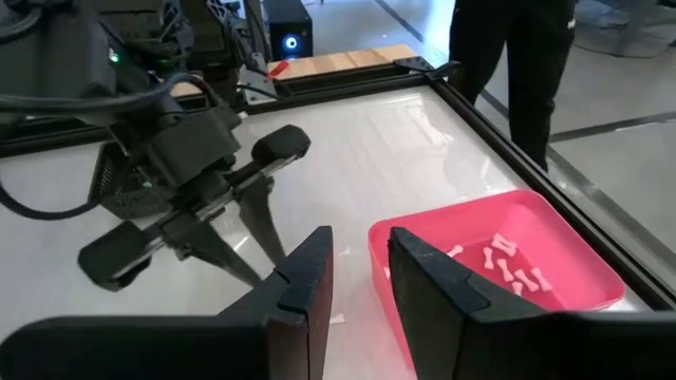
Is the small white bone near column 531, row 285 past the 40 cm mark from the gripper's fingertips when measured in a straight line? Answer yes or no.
No
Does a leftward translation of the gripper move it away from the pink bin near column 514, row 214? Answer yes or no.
Yes
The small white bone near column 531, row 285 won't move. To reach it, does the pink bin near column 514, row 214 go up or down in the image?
Down
